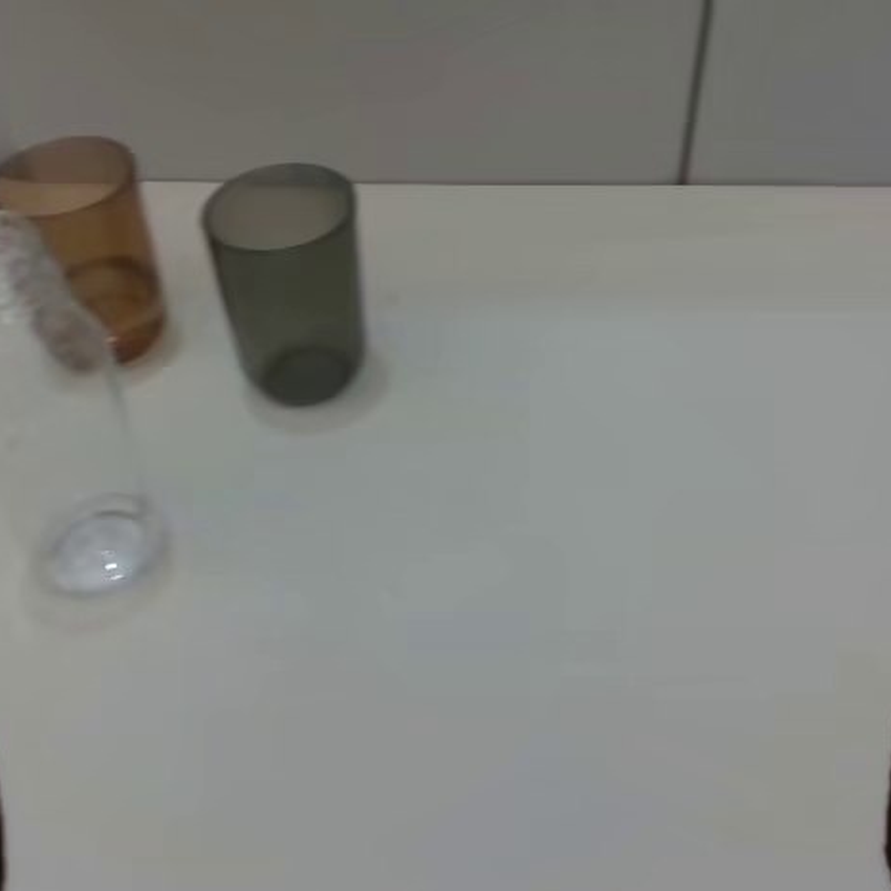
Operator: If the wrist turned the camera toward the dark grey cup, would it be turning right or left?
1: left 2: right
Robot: 1
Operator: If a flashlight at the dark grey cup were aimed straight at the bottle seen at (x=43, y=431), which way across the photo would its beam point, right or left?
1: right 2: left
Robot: 2
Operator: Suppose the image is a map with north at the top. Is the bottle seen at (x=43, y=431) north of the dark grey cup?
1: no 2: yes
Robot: 1
